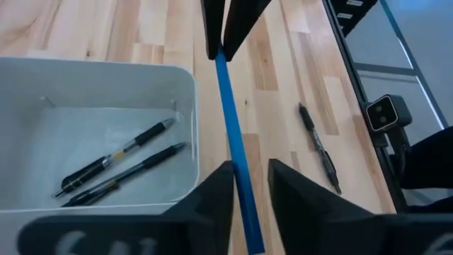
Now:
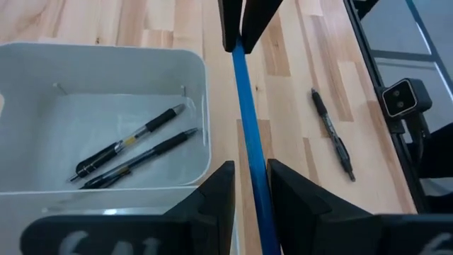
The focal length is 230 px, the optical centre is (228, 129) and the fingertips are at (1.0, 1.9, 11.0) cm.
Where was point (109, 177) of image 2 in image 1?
[96, 192]
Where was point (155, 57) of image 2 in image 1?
[146, 72]
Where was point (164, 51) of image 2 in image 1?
[155, 67]
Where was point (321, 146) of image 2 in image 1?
[309, 160]
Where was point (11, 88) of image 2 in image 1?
out of view
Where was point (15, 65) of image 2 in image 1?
[1, 79]
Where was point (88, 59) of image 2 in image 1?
[78, 74]
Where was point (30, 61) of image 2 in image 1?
[18, 75]
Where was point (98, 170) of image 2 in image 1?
[84, 185]
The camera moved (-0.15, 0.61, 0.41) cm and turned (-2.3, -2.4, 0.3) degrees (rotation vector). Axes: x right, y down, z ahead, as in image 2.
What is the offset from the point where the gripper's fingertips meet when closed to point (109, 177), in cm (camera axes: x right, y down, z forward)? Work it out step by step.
Match in image 1: (96, 192)
Lens distortion: small
Without the rotation = (96, 192) rotated by (2.3, 2.4, -0.3) degrees = (110, 182)
Shift in y = 182 - 177 = 5 px, too small to triangulate
Estimated depth: about 24.4 cm
Right of the camera: about -12.8 cm
Down from the camera: about 5.1 cm
Offset = (right, down, depth) - fingertips = (-12.8, 5.1, 24.4) - (1.0, 1.9, 11.0) = (-13.8, 3.2, 13.4) cm
Between the fingers? no
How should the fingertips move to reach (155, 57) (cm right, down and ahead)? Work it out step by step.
Match in image 1: (146, 72)
Lens distortion: small
Without the rotation = (146, 72) rotated by (2.3, 2.4, -0.3) degrees = (156, 63)
Shift in y = 63 - 57 = 6 px, too small to triangulate
Estimated depth: about 24.2 cm
Right of the camera: about -7.8 cm
Down from the camera: about -7.7 cm
Offset = (right, down, depth) - fingertips = (-7.8, -7.7, 24.2) - (1.0, 1.9, 11.0) = (-8.8, -9.6, 13.2) cm
Between the fingers? no
